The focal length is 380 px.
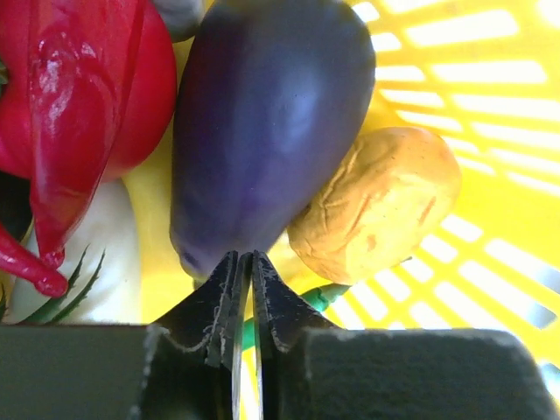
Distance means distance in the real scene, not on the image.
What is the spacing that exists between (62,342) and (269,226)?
4.71 inches

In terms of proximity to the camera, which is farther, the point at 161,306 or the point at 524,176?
the point at 161,306

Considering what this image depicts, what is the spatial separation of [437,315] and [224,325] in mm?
128

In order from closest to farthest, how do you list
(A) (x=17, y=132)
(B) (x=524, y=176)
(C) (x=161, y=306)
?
1. (A) (x=17, y=132)
2. (B) (x=524, y=176)
3. (C) (x=161, y=306)

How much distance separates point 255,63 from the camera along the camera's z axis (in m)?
0.118

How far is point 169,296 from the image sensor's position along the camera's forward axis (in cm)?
21.9

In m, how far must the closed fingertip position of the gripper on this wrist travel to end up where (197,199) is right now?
0.032

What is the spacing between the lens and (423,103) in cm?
16.5

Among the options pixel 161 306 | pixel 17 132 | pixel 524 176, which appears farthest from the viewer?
pixel 161 306

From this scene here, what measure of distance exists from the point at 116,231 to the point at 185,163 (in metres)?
0.054

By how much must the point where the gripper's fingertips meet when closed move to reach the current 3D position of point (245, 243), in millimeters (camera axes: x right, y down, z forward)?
(-1, -7, 6)

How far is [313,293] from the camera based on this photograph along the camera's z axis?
0.741ft

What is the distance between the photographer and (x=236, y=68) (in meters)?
0.121

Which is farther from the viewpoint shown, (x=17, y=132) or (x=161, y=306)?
(x=161, y=306)

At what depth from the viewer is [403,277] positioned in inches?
7.83

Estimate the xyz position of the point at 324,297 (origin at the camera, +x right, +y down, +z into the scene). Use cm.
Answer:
(2.5, 5.1, 22.0)

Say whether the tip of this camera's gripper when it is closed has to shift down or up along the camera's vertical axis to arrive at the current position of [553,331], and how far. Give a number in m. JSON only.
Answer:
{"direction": "down", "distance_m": 0.023}

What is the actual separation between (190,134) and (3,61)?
6.2 cm

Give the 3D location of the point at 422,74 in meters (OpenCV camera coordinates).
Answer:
(0.054, -0.052, 0.150)

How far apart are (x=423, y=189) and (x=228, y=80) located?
0.093 m

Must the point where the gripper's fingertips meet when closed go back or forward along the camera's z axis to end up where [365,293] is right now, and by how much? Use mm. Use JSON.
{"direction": "forward", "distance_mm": 61}

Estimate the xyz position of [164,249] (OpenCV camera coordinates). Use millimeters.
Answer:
(-64, 22, 205)

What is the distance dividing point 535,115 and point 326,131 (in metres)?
0.064

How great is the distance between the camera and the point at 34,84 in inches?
3.60

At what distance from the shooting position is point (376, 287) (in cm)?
20.7

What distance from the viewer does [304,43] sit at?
0.116m

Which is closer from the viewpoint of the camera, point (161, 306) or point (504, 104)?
point (504, 104)
